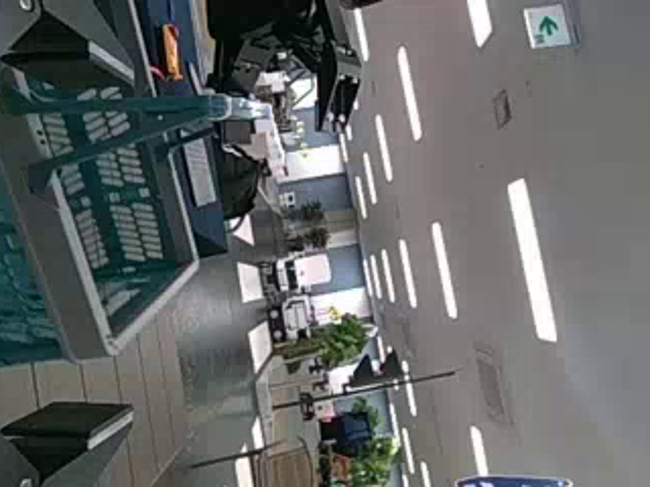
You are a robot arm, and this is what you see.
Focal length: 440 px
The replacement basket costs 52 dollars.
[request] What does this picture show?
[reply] It is a sideways view of a bright office-like room with long ceiling lights, potted plants and desks, with a teal and grey basket close to the camera.
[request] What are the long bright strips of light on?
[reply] The ceiling
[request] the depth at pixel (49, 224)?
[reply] 235 mm
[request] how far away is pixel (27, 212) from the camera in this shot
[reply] 232 mm
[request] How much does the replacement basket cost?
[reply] The replacement basket costs 52 dollars.
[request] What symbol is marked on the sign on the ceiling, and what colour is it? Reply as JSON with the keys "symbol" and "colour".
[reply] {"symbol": "arrow", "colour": "green"}
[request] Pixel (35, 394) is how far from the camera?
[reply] 465 mm
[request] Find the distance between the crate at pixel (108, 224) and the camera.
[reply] 465 mm
